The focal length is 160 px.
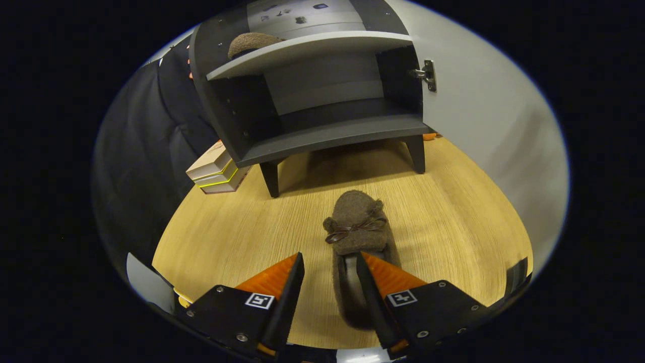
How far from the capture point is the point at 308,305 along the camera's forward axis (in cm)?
16.4

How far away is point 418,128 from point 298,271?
26.2cm

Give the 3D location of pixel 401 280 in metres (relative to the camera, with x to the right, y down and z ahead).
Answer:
(0.052, 0.072, 0.088)

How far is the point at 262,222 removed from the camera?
29.6cm

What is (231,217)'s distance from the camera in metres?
0.329

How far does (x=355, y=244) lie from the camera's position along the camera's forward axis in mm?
165

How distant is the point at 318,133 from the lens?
0.857 ft

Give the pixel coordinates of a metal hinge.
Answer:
[427,75]

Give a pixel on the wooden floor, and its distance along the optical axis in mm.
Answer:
(242, 227), 298 mm

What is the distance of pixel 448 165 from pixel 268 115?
1.506 ft

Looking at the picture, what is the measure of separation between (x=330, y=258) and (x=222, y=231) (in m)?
0.251

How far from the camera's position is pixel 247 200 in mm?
361

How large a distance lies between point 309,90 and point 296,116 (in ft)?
0.369

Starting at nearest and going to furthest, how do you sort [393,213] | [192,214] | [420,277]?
[420,277] < [393,213] < [192,214]

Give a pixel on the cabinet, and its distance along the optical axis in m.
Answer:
(322, 135), 0.249 m

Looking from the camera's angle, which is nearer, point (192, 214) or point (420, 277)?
point (420, 277)

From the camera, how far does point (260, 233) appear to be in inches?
10.83

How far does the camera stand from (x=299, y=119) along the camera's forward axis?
35.6 cm

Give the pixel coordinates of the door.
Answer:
[484,126]

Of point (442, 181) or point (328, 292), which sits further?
point (442, 181)

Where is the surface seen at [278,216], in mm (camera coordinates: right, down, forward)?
(-91, 61, 298)

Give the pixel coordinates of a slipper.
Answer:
(356,222)
